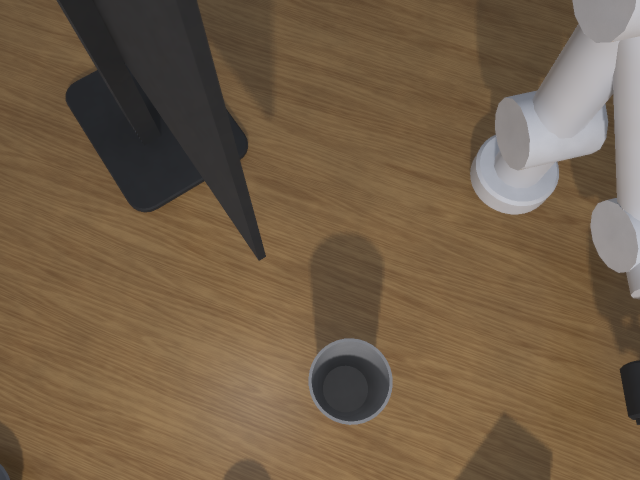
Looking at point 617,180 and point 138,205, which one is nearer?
point 617,180

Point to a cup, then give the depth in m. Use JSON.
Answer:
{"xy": [350, 381], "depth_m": 0.641}

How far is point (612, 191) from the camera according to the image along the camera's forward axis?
72.5 centimetres

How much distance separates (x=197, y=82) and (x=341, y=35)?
1.871 feet

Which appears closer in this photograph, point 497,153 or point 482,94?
point 497,153

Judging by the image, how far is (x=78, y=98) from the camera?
0.751 m

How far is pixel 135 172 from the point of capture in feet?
2.352

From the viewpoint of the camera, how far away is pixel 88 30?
1.741 ft

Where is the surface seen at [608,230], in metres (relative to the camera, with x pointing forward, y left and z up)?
(0.598, -0.303, 0.010)

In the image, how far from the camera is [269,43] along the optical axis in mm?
794

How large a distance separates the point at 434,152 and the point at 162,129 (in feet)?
1.160

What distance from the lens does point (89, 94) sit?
75.4 cm

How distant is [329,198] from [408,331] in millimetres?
191

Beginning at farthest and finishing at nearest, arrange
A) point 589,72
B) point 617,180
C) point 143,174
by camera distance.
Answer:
point 143,174, point 617,180, point 589,72

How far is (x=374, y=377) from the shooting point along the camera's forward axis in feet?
1.984

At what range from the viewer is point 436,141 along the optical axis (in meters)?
0.746

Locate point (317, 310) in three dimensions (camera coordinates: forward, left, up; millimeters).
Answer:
(671, 3, -83)

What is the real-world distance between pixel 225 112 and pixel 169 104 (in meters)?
0.169
